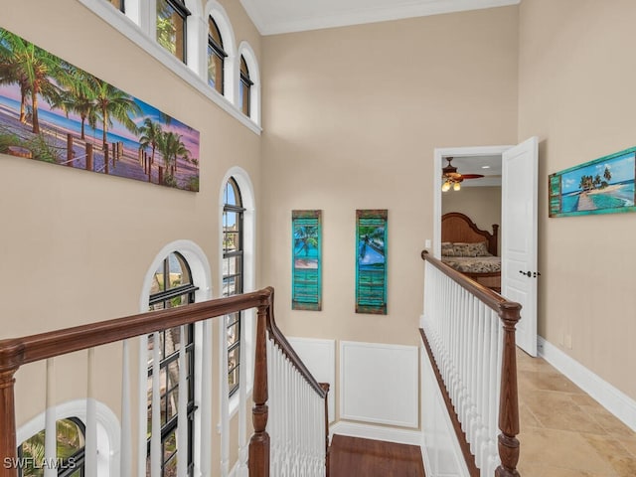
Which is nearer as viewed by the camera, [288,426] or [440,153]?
[288,426]

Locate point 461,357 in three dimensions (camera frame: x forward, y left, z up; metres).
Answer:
(1.95, -0.84, -0.70)

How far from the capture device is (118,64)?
7.18 ft

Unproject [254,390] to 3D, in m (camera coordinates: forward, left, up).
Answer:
(1.42, 0.27, -0.65)

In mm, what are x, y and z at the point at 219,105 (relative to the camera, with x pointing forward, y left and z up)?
(3488, 1039, 1394)

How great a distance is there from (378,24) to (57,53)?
378cm

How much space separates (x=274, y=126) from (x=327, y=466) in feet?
13.5

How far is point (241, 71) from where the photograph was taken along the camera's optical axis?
428 cm

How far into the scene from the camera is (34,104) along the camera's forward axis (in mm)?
1650

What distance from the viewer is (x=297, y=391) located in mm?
1972

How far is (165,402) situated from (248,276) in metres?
1.78

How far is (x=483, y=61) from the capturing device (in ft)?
13.3

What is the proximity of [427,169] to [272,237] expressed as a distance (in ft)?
7.38

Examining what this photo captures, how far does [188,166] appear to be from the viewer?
9.64 feet

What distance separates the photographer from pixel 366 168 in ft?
14.3

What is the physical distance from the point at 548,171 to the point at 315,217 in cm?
262

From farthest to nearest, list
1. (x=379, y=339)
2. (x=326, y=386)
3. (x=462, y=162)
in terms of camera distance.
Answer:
(x=462, y=162)
(x=379, y=339)
(x=326, y=386)

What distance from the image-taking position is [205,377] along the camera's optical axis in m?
1.22

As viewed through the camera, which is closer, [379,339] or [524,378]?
[524,378]

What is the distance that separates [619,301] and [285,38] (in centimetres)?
467

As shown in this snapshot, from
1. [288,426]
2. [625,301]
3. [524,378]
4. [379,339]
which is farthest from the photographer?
[379,339]

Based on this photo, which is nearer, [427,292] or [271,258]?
[427,292]

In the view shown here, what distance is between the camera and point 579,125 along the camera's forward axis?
2.65 m
